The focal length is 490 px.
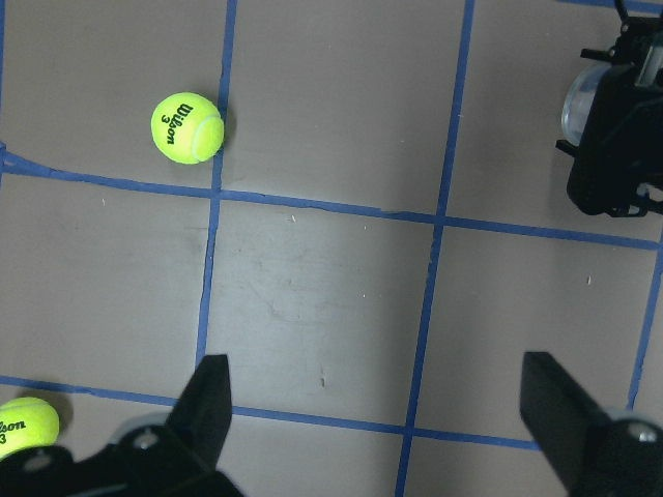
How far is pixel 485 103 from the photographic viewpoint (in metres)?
0.498

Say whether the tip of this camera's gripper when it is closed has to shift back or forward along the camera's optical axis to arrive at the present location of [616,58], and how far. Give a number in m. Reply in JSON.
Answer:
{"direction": "forward", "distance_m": 0.211}

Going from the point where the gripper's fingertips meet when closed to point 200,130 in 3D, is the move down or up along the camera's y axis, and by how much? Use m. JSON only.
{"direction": "up", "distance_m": 0.146}

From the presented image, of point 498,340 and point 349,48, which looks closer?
point 349,48

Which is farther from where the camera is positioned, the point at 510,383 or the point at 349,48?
the point at 510,383

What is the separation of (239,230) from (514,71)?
328 mm

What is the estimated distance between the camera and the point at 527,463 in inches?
21.38

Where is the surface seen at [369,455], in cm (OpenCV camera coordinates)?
(3.3, 23.4, 54.4)

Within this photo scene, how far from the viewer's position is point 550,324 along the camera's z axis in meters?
0.524

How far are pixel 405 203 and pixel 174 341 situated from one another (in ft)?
0.959

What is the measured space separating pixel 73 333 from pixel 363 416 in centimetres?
33.3

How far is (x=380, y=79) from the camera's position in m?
0.496

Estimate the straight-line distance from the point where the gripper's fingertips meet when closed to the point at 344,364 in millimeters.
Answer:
384

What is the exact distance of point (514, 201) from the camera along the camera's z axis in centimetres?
50.9

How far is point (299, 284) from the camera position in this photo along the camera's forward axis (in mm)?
522

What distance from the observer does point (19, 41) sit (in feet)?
1.629

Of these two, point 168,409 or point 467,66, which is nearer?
point 467,66

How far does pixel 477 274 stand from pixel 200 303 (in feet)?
0.984

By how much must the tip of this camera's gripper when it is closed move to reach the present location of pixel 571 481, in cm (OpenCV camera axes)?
(2.6, -0.1, -8.2)

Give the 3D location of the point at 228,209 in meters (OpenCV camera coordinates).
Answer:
(-0.118, -0.039, 0.514)

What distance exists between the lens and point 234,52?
495 mm

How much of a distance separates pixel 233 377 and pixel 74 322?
185 mm

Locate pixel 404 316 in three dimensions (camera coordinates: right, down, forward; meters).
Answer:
(0.070, 0.075, 0.525)

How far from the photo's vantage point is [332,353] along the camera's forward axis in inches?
20.90

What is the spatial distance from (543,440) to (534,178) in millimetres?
424
